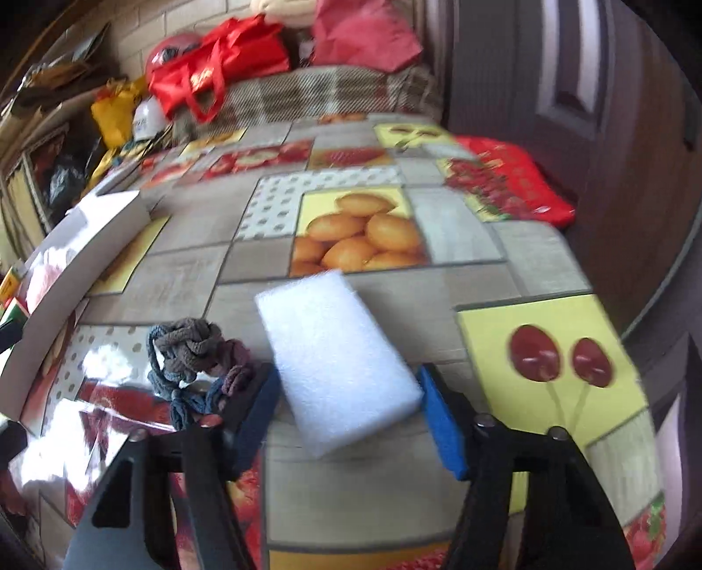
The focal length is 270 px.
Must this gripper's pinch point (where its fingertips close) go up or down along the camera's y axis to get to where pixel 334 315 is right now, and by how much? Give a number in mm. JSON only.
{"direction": "up", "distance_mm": 28}

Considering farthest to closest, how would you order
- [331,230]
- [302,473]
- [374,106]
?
[374,106], [331,230], [302,473]

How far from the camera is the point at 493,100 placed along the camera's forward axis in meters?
0.481

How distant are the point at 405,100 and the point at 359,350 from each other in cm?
63.5

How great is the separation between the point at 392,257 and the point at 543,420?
14.0 centimetres

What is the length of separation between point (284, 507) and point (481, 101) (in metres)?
0.800

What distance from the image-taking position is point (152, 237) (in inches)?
9.05

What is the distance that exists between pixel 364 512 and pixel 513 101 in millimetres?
825

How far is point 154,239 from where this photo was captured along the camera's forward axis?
0.748ft

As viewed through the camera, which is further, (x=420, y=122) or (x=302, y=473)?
(x=420, y=122)

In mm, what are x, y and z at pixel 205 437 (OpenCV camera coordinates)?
(-41, 40, 62)

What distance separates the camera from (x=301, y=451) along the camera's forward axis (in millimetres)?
102

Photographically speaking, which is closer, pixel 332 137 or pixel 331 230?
pixel 331 230

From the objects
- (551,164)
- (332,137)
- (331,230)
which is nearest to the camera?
(331,230)

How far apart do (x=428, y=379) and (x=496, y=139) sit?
2.449ft

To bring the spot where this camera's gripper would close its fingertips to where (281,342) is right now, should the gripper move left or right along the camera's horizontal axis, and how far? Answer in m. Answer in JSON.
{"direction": "left", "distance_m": 0.031}

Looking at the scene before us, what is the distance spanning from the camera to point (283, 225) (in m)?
0.220

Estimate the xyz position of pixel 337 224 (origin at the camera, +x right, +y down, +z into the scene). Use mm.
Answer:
(-9, -59, 214)

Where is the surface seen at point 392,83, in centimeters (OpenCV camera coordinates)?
(10.0, -49.1, 47.2)

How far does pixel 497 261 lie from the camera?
0.566 ft

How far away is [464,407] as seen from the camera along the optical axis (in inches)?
3.18

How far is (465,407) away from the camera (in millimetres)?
80

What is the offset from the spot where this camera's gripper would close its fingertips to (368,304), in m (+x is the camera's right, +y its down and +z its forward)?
(0.011, -0.032, 0.029)

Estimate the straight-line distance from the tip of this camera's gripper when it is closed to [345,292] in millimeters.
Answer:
40

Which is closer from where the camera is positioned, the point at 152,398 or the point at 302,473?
the point at 302,473

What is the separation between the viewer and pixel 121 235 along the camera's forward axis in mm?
213

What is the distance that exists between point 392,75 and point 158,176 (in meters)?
0.540
